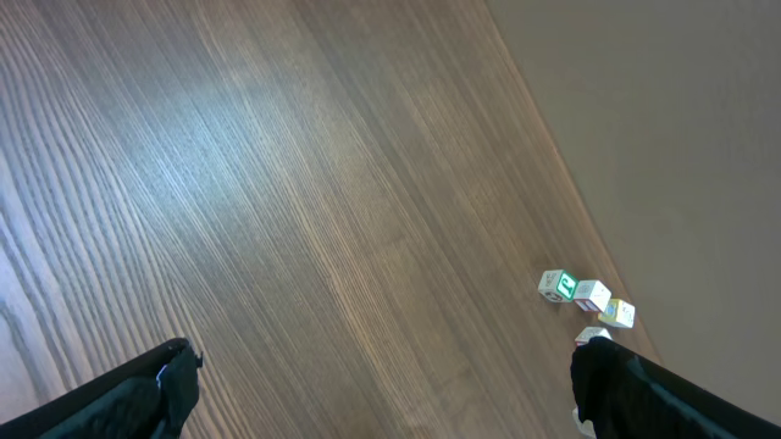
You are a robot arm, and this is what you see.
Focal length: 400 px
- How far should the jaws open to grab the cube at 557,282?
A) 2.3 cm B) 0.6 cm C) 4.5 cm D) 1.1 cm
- C) 4.5 cm
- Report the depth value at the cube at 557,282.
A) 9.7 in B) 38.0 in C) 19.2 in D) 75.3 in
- C) 19.2 in
